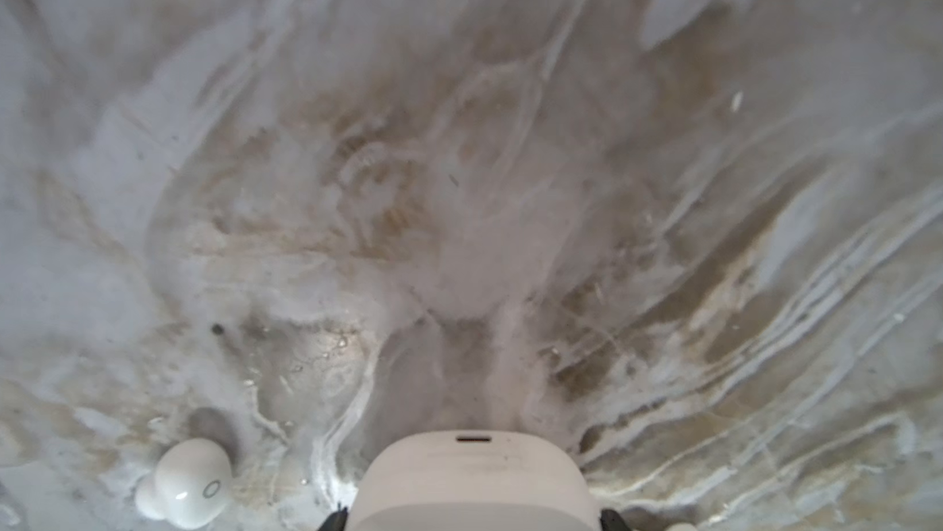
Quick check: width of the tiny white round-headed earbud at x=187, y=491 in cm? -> About 1.9 cm, judging by the image.
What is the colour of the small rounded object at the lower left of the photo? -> White
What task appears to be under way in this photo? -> Handling an earbud charging case
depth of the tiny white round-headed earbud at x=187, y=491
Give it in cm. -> The tiny white round-headed earbud at x=187, y=491 sits about 9.1 cm away.
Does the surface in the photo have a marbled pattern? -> Yes, the surface has a marbled pattern.
